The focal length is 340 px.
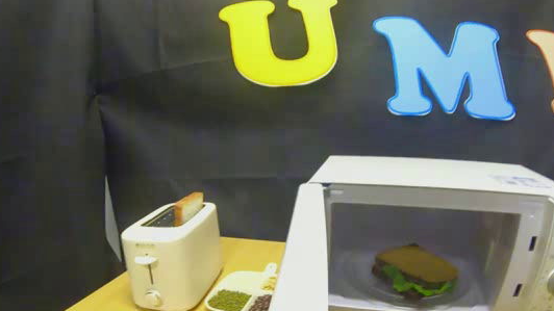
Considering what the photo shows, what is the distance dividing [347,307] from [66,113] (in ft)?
3.115

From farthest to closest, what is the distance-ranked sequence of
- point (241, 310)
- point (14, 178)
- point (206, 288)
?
point (14, 178)
point (206, 288)
point (241, 310)

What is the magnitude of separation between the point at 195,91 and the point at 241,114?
6.49 inches

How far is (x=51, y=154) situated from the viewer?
0.826m

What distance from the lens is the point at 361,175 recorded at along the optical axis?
478mm

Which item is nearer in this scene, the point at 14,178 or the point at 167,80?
the point at 14,178

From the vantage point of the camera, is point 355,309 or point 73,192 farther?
point 73,192

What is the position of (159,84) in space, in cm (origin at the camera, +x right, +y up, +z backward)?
(-34.4, 26.5, -100.1)

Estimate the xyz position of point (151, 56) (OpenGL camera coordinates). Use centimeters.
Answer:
(-37.0, 38.0, -100.1)

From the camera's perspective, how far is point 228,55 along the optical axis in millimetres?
947

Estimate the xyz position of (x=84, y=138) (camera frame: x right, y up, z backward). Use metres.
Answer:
(-0.591, 0.087, -0.957)

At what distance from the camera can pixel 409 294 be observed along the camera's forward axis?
17.88 inches

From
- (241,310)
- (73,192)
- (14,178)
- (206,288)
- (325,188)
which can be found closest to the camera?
(325,188)

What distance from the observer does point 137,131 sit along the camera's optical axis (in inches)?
40.49

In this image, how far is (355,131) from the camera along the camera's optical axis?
874mm

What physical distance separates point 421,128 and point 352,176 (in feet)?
1.524

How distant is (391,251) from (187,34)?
2.850 ft

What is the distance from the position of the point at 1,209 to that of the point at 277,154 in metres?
0.754

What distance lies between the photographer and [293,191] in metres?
0.924

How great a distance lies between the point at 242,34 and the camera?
934 millimetres

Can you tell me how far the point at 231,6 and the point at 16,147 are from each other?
759 mm

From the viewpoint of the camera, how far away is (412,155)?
0.837 meters

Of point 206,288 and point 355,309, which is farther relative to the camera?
point 206,288
